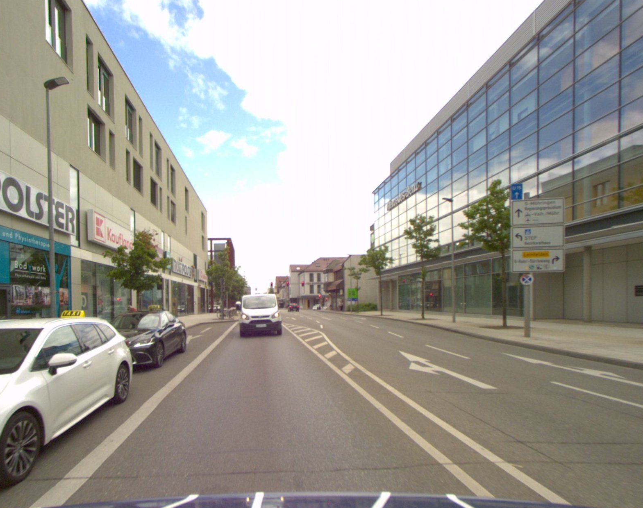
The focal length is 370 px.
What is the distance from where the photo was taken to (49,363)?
402 centimetres

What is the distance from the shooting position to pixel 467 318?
3126 centimetres

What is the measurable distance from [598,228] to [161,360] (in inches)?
844

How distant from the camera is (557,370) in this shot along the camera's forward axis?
391 inches

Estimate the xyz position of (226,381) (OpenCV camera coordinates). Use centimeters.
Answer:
(-207, 272, 750)

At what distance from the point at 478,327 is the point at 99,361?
21.8 m

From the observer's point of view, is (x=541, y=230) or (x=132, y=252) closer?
(x=541, y=230)

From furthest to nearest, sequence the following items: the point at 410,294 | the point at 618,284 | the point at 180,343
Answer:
the point at 410,294, the point at 618,284, the point at 180,343

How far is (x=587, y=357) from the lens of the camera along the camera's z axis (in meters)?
11.8

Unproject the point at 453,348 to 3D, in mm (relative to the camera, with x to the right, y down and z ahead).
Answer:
(4608, 3469, 14098)

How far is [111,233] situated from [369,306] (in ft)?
134

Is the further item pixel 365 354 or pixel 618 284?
pixel 618 284

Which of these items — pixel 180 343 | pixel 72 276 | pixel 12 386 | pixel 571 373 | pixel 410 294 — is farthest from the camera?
pixel 410 294

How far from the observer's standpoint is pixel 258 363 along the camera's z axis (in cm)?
967

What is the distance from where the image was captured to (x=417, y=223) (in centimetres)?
3017

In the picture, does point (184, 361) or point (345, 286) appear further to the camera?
point (345, 286)

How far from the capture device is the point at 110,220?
19.9 metres

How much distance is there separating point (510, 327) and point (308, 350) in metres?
14.4

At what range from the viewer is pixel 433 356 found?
11756 millimetres

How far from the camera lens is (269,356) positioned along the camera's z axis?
428 inches

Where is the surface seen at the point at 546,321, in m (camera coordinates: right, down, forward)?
(13.10, 4.21, 24.48)

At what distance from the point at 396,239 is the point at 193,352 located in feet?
121

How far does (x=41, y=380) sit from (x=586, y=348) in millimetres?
15392
